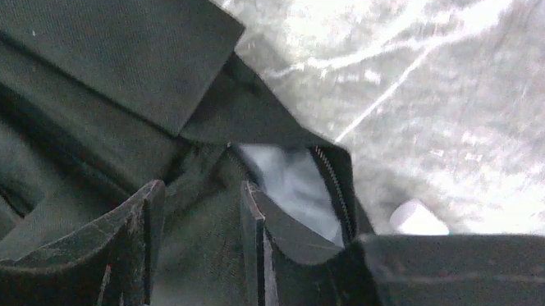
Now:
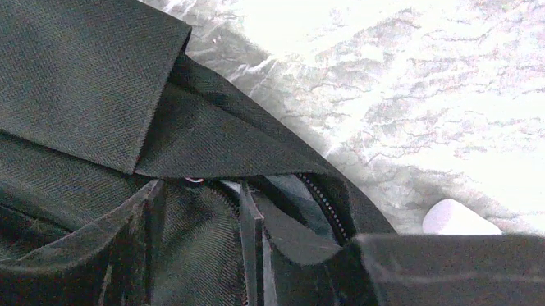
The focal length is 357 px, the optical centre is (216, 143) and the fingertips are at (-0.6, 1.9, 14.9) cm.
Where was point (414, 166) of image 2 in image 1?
[390, 171]
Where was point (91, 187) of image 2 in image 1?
[141, 141]
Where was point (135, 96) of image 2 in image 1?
[194, 74]
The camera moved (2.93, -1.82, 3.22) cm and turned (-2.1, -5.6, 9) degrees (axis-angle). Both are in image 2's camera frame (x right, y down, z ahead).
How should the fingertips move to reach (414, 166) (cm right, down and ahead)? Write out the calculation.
In image 1: (390, 171)
Lens distortion: small
With the camera's turn undone = (390, 171) rotated by (2.1, 5.6, -9) degrees = (437, 127)
Shift in y = 127 - 166 = -39 px
Pixels from centre = 127 - 143 = -16 px
Depth = (focal length × move down - pixels from centre × move ahead) / shift = (357 × (-1.82) - (-16) × 3.22) / (-39) = (-649.74 - (-51.52)) / (-39) = -598.22 / (-39) = 15.3 cm
Right of the camera = (x - centre x) × depth / focal length = (414 - 216) × 15.3 / 357 = 8.5 cm
Down from the camera = (y - centre y) × depth / focal length = (166 - 143) × 15.3 / 357 = 1.0 cm
From the fingertips = (right, down, depth) - fingertips = (8.5, 1.0, 15.3) - (-0.6, 1.9, 14.9) = (9.1, -0.9, 0.4) cm
Is that point where the fingertips would close? no
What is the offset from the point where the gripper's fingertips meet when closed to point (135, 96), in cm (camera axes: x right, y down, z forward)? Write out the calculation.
In image 1: (194, 74)
Lens distortion: small
With the camera's turn undone = (194, 74) rotated by (2.1, 5.6, -9) degrees = (217, 62)
Shift in x = 217 - 135 = 82 px
Pixels from centre = 217 - 216 = 1 px
Depth = (focal length × move right - pixels from centre × move ahead) / shift = (357 × 2.93 - 1 × 3.22) / 82 = (1046.01 - 3.22) / 82 = 1042.79 / 82 = 12.7 cm
Right of the camera = (x - centre x) × depth / focal length = (135 - 216) × 12.7 / 357 = -2.9 cm
Down from the camera = (y - centre y) × depth / focal length = (96 - 143) × 12.7 / 357 = -1.7 cm
From the fingertips = (right, down, depth) - fingertips = (-2.9, -1.7, 12.7) - (-0.6, 1.9, 14.9) = (-2.3, -3.6, -2.2) cm
Is that point where the fingertips would close? no
